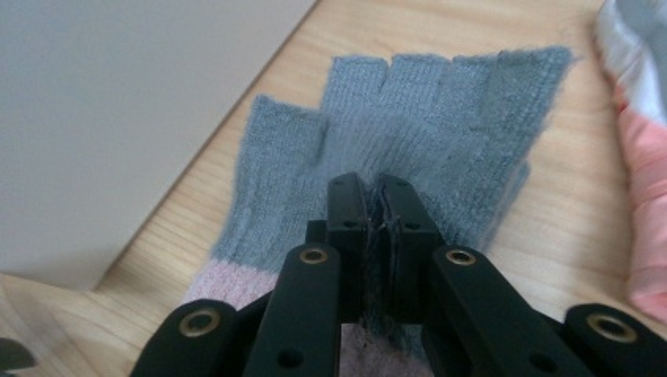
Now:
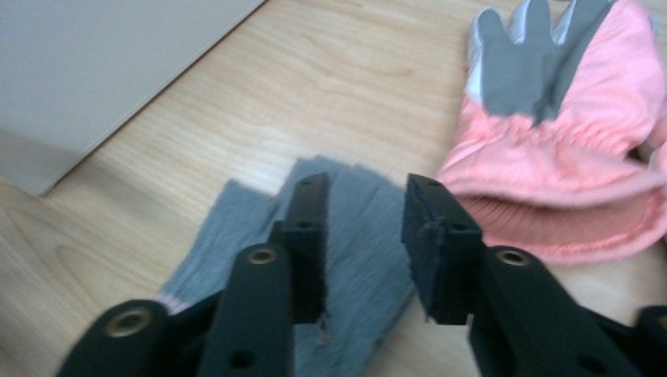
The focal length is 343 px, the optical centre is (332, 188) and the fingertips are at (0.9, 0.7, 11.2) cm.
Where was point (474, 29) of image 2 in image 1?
[611, 18]
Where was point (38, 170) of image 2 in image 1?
[81, 274]
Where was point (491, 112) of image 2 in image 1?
out of view
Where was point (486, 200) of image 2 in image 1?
out of view
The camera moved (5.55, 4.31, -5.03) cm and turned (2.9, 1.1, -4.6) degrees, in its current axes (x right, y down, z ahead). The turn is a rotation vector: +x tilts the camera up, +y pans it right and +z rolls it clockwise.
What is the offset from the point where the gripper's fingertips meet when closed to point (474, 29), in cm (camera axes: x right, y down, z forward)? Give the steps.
In image 1: (611, 18)
Lens distortion: small
Corrected for the turn = (611, 18) rotated by (-2.9, -1.1, 4.6) degrees = (606, 63)
Disparity in x = 606 − 474 = 132 px
Pixels from centre = 606 − 332 = 274 px
Depth = (focal length × move right − pixels from centre × move ahead) / disparity = (343 × 5.55 − 274 × (-5.03)) / 132 = (1903.65 − (-1378.22)) / 132 = 3281.87 / 132 = 24.9 cm
Right of the camera = (x − centre x) × depth / focal length = (474 − 332) × 24.9 / 343 = 10.3 cm
Down from the camera = (y − centre y) × depth / focal length = (29 − 188) × 24.9 / 343 = -11.5 cm
From the fingertips = (right, down, depth) − fingertips = (10.3, -11.5, 24.9) − (0.9, 0.7, 11.2) = (9.4, -12.2, 13.7) cm
Would the fingertips close on that exact spot? no
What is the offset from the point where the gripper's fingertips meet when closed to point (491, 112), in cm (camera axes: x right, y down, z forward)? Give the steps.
In image 1: out of view, so can't triangulate
Depth by eye ≈ 18.7 cm
Right of the camera = (x − centre x) × depth / focal length = (491 − 332) × 18.7 / 343 = 8.7 cm
Down from the camera = (y − centre y) × depth / focal length = (112 − 188) × 18.7 / 343 = -4.1 cm
From the fingertips = (right, down, depth) − fingertips = (8.7, -4.1, 18.7) − (0.9, 0.7, 11.2) = (7.8, -4.8, 7.5) cm
Would the fingertips close on that exact spot? no
